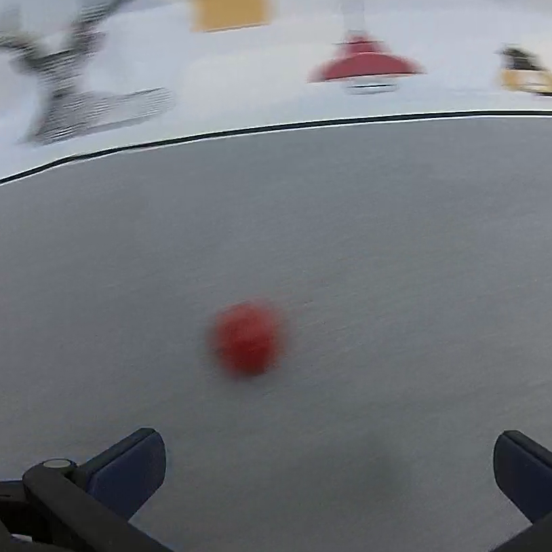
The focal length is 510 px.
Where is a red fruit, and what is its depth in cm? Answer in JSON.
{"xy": [246, 335], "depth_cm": 22.2}
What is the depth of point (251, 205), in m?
0.29
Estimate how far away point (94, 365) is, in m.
0.23
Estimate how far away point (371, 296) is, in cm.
25.5
